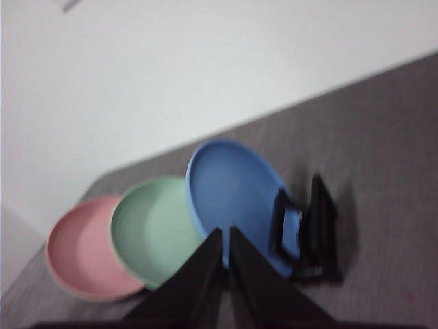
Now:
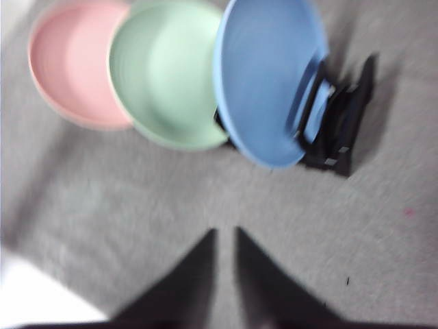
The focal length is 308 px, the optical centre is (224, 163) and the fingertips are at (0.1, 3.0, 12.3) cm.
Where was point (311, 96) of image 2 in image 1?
[279, 214]
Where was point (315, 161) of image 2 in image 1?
[304, 274]
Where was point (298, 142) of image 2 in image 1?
[282, 258]
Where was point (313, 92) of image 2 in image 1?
[279, 212]
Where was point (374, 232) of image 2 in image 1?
out of view
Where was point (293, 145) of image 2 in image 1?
[278, 261]
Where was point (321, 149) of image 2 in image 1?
[305, 258]
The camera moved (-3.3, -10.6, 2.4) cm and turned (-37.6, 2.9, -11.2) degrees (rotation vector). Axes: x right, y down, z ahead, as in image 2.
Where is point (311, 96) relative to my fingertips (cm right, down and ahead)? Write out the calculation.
Match in image 1: (279, 214)
Lens distortion: small
Without the rotation = (279, 214) rotated by (37.6, -2.9, 11.2) degrees = (277, 10)
Disparity in y = 10 - 96 = -86 px
Pixels from centre = 10 - 163 = -153 px
Depth = (focal length * move down - pixels from centre * move ahead) / disparity = (308 * (-10.6) - (-153) * 2.4) / (-86) = (-3264.8 - (-367.2)) / (-86) = -2897.6 / (-86) = 33.7 cm
Right of the camera = (x - centre x) * depth / focal length = (311 - 224) * 33.7 / 308 = 9.5 cm
Down from the camera = (y - centre y) * depth / focal length = (96 - 163) * 33.7 / 308 = -7.3 cm
Offset = (right, down, depth) - fingertips = (9.5, -7.3, 33.7) - (0.1, 3.0, 12.3) = (9.4, -10.3, 21.4) cm
Between the fingers? no
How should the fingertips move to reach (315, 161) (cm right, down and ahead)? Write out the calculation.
Match in image 1: (304, 274)
Lens distortion: small
Without the rotation = (304, 274) rotated by (37.6, -2.9, 11.2) degrees = (283, 77)
Disparity in y = 77 - 161 = -84 px
Pixels from centre = 77 - 163 = -86 px
Depth = (focal length * move down - pixels from centre * move ahead) / disparity = (308 * (-10.6) - (-86) * 2.4) / (-84) = (-3264.8 - (-206.4)) / (-84) = -3058.4 / (-84) = 36.4 cm
Right of the camera = (x - centre x) * depth / focal length = (315 - 224) * 36.4 / 308 = 10.8 cm
Down from the camera = (y - centre y) * depth / focal length = (161 - 163) * 36.4 / 308 = -0.2 cm
Offset = (right, down, depth) - fingertips = (10.8, -0.2, 36.4) - (0.1, 3.0, 12.3) = (10.7, -3.2, 24.1) cm
Between the fingers? no
